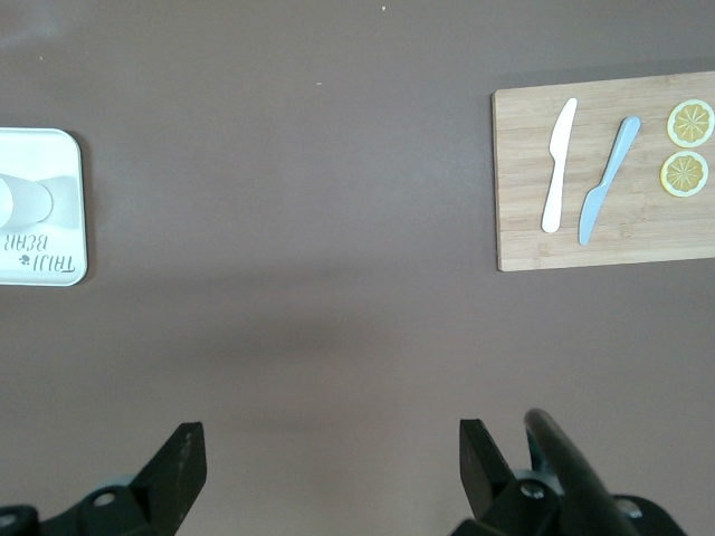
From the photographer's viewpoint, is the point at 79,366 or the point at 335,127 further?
the point at 79,366

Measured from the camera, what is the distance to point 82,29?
0.578 m

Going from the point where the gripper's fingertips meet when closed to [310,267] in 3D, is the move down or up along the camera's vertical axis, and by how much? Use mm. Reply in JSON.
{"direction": "up", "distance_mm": 63}

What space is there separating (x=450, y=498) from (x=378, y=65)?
630 mm

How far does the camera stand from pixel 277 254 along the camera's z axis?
1.996ft

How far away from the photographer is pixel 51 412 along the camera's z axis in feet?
2.145

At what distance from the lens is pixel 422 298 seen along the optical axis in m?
0.609

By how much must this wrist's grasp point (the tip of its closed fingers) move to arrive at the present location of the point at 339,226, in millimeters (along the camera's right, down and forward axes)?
(-19, -120, 436)

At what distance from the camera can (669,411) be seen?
24.23 inches

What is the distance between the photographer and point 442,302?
608mm

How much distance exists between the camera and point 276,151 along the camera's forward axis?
1.937 ft

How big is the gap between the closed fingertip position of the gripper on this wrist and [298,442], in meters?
0.525

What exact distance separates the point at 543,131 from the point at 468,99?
10.6 centimetres

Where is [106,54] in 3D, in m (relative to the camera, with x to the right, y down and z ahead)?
(-0.345, -0.293, 0.581)

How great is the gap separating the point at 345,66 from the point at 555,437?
55.1 cm

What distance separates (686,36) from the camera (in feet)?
1.803

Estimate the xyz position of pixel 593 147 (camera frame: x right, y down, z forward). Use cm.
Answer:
(30.8, -16.1, 56.6)

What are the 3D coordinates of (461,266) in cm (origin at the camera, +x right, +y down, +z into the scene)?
(14.1, -0.5, 60.1)

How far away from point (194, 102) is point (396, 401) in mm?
506

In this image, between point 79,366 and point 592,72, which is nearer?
point 592,72

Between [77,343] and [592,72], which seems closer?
[592,72]

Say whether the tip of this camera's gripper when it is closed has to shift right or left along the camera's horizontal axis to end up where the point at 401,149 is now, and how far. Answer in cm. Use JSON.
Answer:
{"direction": "right", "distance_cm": 6.6}

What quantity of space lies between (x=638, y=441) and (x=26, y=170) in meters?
0.959

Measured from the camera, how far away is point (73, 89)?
0.589 meters

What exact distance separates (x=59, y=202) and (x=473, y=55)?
606mm
